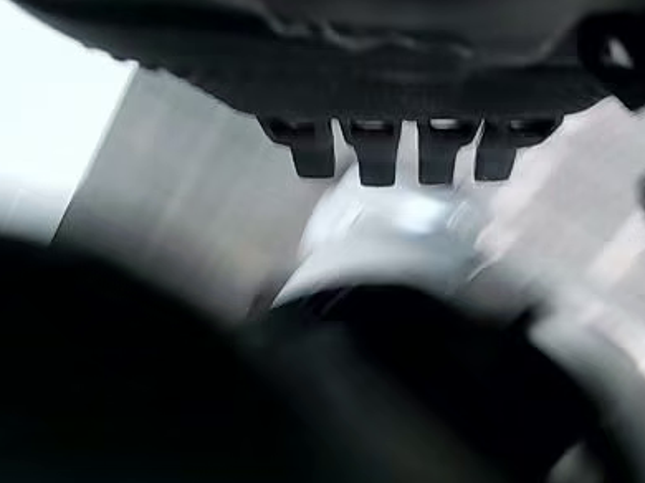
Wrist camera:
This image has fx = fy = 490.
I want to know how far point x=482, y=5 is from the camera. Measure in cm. 4.3 cm
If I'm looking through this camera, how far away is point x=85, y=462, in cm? 9.5 cm
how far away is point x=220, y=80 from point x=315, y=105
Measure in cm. 1.3 cm
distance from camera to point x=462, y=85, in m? 0.059 m
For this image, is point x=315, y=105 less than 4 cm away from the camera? No
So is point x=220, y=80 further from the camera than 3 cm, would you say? Yes
